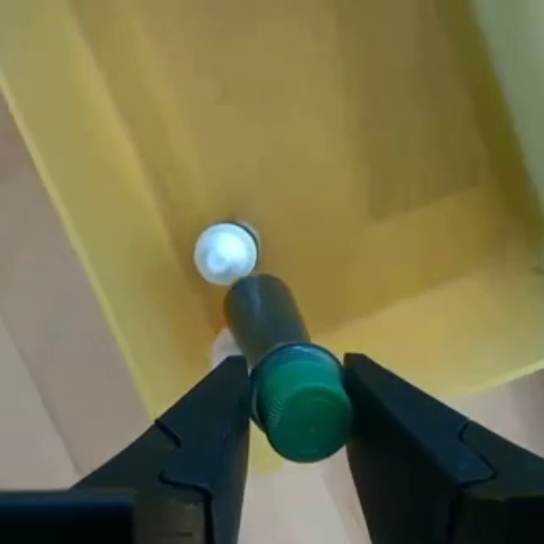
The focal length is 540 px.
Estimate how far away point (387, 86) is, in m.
0.172
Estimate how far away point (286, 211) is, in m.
0.183
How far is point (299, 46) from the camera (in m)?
0.172
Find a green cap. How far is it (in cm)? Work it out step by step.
Location: (303, 408)
Opposite edges: (288, 357), (318, 459)
Size in the image = sqrt((318 - 288)^2 + (459 - 357)^2) = 106 px
Physical size ≈ 1.9 cm
Depth = focal length * physical size / size in the image = 540 * 1.9 / 106 = 9.7 cm
